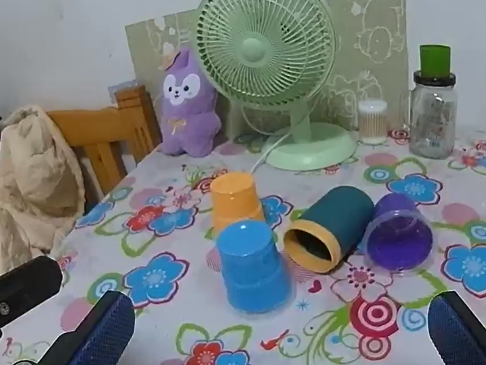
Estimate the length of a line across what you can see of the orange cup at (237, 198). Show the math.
Physical size ≈ 5.6 cm
Opposite edges: (211, 206), (257, 192)
Size in pixels = √((257 − 211)² + (206 − 192)²) = 48 px
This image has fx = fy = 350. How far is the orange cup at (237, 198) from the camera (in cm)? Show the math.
Distance from the camera = focal length × physical size / size in pixels = 350 × 5.6 / 48 = 40.8 cm
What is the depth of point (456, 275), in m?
0.338
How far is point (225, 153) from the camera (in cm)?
69.1
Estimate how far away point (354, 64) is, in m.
0.646
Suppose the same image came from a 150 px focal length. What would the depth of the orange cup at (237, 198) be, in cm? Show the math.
Distance from the camera = focal length × physical size / size in pixels = 150 × 5.6 / 48 = 17.5 cm
